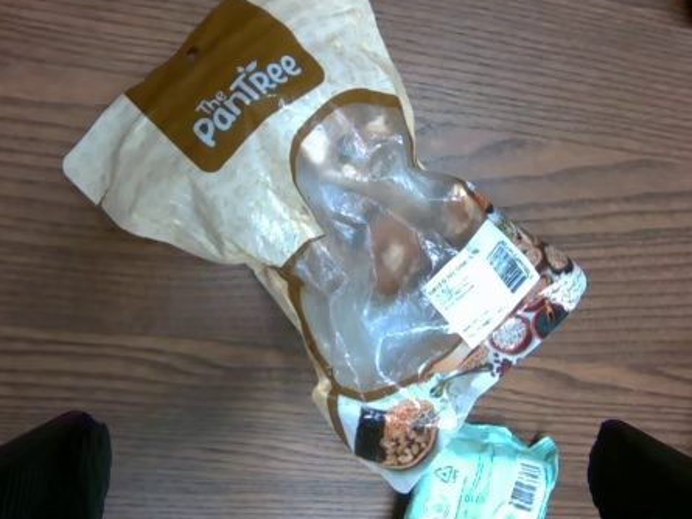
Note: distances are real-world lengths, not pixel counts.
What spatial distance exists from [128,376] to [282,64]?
162 mm

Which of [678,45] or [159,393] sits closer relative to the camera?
[159,393]

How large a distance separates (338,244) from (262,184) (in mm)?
44

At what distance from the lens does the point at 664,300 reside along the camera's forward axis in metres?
0.293

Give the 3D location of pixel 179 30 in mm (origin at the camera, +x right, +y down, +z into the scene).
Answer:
(-78, -108, 237)

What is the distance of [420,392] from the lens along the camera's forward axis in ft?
0.758

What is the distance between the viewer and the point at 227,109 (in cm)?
20.1

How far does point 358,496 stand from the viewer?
0.269 m

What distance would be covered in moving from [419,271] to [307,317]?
0.055m

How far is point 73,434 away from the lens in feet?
0.287

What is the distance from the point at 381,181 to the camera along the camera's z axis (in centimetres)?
23.4

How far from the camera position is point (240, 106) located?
20.1 centimetres

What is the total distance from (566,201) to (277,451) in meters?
0.205

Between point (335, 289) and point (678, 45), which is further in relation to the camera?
point (678, 45)

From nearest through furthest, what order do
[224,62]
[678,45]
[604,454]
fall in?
[604,454], [224,62], [678,45]

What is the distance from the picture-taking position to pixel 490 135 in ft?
0.878

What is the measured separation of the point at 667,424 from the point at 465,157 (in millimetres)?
203

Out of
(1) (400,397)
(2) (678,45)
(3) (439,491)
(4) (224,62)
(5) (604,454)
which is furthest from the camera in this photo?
(2) (678,45)

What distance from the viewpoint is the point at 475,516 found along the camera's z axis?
10.12 inches

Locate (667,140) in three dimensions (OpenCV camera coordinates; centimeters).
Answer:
(18.3, -6.8, 28.6)

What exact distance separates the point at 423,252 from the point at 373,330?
0.042 m

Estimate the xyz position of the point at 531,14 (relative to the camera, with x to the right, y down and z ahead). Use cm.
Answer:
(9.8, -13.0, 26.7)
